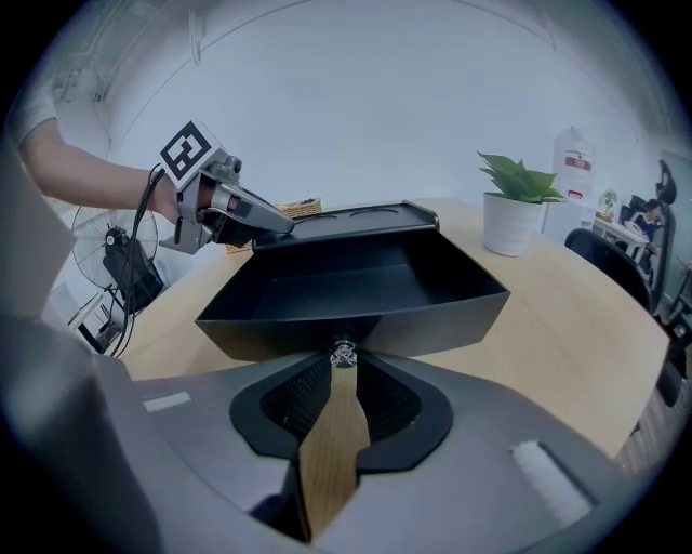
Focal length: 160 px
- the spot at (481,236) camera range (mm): 297
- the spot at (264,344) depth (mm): 122
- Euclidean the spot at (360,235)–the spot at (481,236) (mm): 305
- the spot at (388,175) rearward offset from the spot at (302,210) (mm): 391
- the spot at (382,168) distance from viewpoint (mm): 746
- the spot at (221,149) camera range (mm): 138
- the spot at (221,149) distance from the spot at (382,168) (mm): 795
